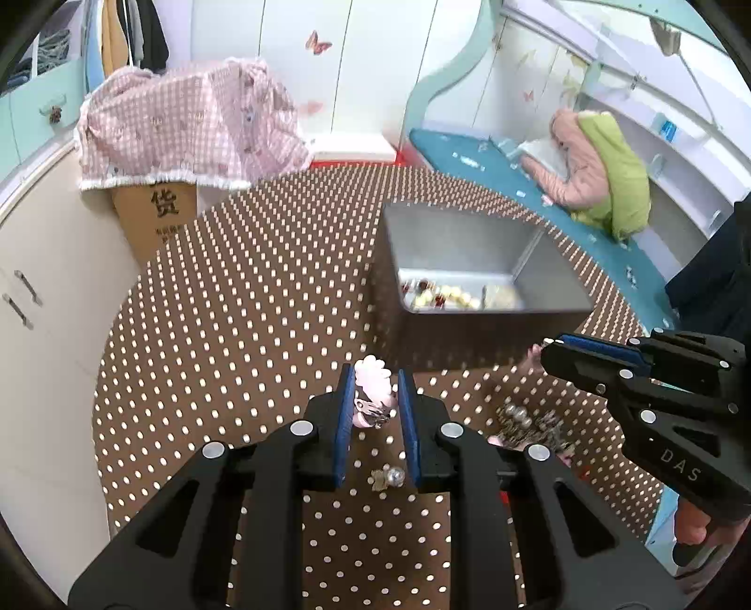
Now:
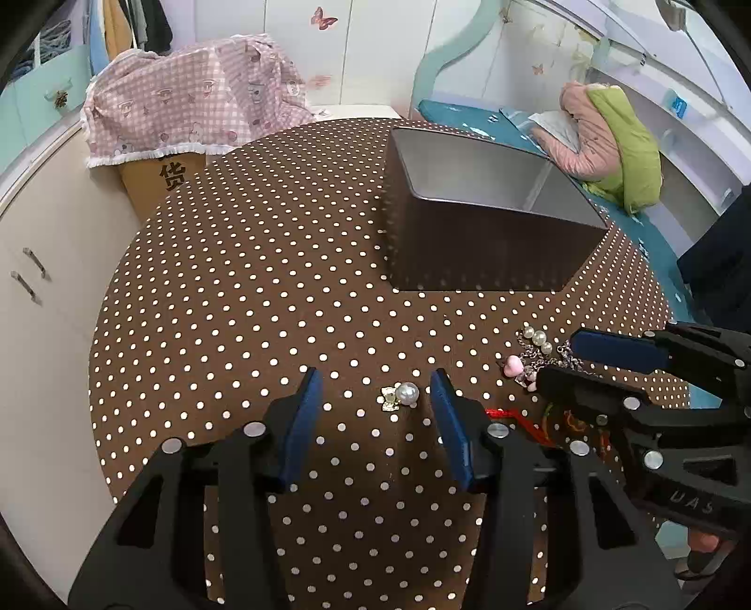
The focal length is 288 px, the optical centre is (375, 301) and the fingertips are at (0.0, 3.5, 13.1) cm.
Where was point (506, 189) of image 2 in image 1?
[495, 256]
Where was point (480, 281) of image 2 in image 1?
[466, 359]
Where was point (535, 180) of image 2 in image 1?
[525, 248]
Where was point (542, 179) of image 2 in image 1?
[531, 246]
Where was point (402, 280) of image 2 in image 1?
[391, 363]
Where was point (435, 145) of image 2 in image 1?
[426, 224]
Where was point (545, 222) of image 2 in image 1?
[532, 316]
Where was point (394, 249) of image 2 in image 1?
[383, 330]
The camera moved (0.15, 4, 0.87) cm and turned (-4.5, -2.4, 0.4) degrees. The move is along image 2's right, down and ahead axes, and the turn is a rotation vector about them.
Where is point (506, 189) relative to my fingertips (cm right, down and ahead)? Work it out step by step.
Match in image 1: (495, 256)
Lens distortion: too large to triangulate
Depth by eye ≈ 22.3 cm
Right of the camera ≈ 11.6 cm
Down from the camera ≈ -9.9 cm
From the fingertips = (right, down, depth) - fingertips = (11.6, -9.9, 22.3) - (0.0, 3.5, 13.1) = (11.6, -13.4, 9.2) cm
Would closing now pinch that exact spot? no
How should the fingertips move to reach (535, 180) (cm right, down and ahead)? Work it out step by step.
Match in image 1: (525, 248)
Lens distortion: too large to triangulate
Depth by eye ≈ 21.2 cm
Right of the camera ≈ 14.2 cm
Down from the camera ≈ -10.8 cm
From the fingertips = (right, down, depth) - fingertips = (14.2, -10.8, 21.2) - (0.0, 3.5, 13.1) = (14.2, -14.3, 8.1) cm
Would closing now pinch that exact spot? no
